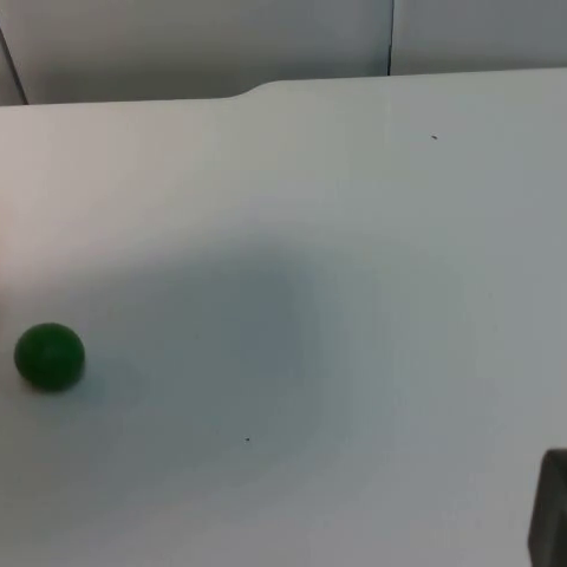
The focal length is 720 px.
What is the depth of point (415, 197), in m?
0.631
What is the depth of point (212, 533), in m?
0.416
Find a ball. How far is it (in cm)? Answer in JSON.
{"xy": [49, 354], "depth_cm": 47.4}
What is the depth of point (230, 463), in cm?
44.7
